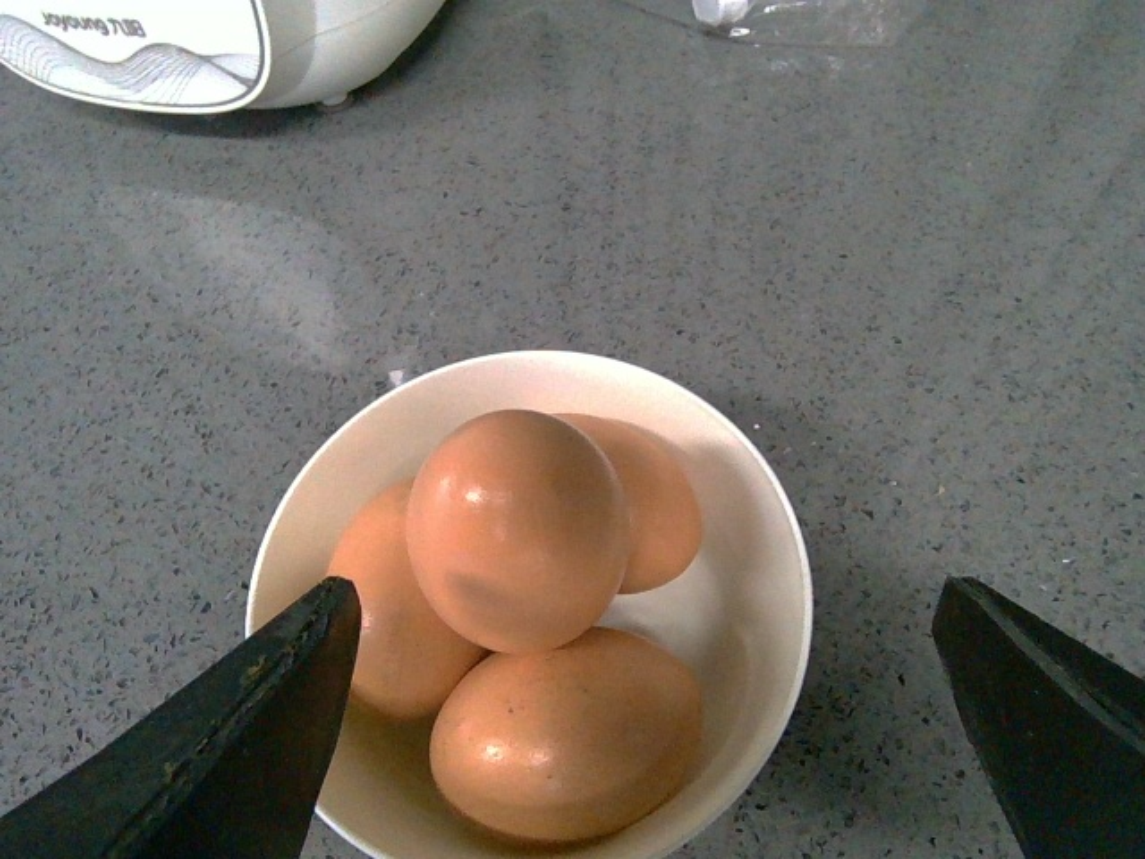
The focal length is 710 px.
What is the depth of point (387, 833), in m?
0.13
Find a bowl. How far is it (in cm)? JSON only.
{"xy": [734, 616], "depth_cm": 16.7}
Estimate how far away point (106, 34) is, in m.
0.28
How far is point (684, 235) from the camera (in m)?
0.28
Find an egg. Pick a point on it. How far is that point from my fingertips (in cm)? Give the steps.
Where the fingertips would meet: pixel (630, 598), depth: about 10.0 cm
Egg: pixel (519, 514), depth: about 11.8 cm
Forward = object depth - fingertip depth = 11.8 - 10.0 = 1.8 cm
Right of the fingertips: about -1.7 cm
Down from the fingertips: about -1.0 cm
Straight-line distance = sqrt(forward^2 + right^2 + down^2) = sqrt(1.8^2 + (-1.7)^2 + (-1.0)^2) = 2.7 cm
